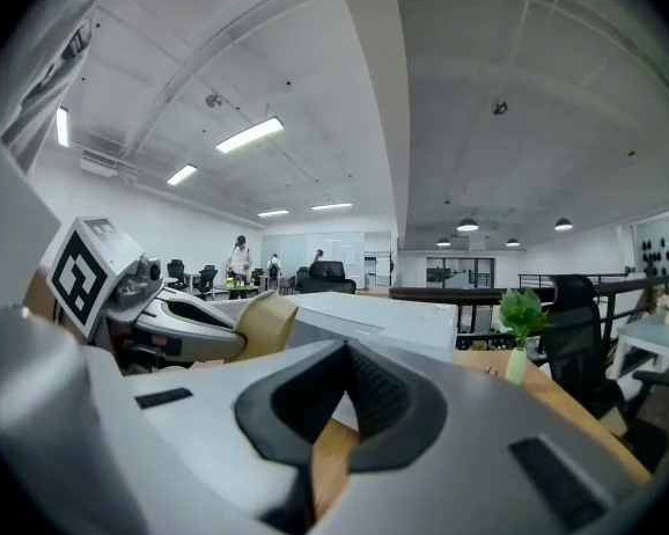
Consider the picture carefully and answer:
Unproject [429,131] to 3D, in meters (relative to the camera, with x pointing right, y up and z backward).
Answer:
(1.631, 2.354, -2.266)

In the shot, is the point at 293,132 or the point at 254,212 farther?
the point at 254,212

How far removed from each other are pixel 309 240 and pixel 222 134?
4.056 meters

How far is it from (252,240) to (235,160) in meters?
3.488

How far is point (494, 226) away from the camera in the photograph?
4838 millimetres

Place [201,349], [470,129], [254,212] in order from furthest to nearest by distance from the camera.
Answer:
[254,212]
[470,129]
[201,349]

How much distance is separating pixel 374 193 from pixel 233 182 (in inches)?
179.87

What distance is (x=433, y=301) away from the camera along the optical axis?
793mm

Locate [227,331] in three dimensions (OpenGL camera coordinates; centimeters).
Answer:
(-10.2, -6.2, -15.0)

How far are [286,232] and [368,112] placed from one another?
194.42 inches

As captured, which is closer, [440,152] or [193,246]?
[440,152]

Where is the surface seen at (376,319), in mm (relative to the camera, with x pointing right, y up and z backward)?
(76, -95, -309)

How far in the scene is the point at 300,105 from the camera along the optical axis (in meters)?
2.164

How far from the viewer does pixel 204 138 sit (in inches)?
106.48

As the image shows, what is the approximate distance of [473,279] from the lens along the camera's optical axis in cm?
520.7

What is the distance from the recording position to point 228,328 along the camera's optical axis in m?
0.169

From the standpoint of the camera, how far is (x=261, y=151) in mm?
3383

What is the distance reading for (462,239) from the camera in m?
5.464

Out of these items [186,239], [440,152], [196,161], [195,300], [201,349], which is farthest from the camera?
[186,239]

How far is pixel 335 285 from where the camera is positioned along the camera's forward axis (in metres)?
1.598

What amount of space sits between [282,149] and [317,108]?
1462 mm

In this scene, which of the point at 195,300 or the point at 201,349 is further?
the point at 195,300

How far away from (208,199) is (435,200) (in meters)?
7.254
